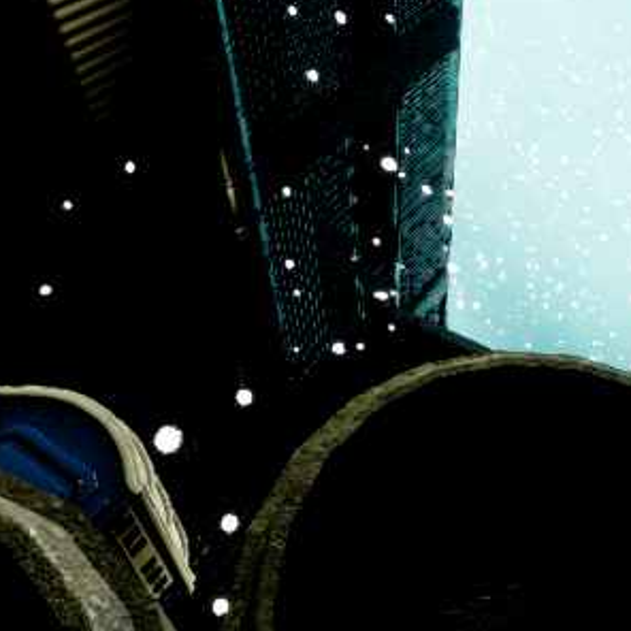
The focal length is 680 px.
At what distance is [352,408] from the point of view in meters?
2.79

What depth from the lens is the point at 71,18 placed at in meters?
7.78

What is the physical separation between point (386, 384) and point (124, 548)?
287 cm

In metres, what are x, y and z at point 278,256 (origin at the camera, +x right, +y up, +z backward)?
(-0.63, 1.14, -13.07)

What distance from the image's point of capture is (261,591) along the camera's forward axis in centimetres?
223

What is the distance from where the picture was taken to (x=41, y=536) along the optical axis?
174 cm

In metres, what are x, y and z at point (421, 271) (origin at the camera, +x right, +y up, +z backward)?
(3.10, 1.27, -19.21)

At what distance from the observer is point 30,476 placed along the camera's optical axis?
4824 millimetres

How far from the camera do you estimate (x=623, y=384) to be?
2.58 metres

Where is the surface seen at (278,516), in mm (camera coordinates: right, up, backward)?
(-108, -670, -2390)

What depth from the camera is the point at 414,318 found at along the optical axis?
10307 mm

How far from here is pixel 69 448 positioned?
16.5 ft

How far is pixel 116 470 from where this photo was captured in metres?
4.87

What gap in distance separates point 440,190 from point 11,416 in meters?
14.6

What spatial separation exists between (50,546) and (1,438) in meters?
3.71
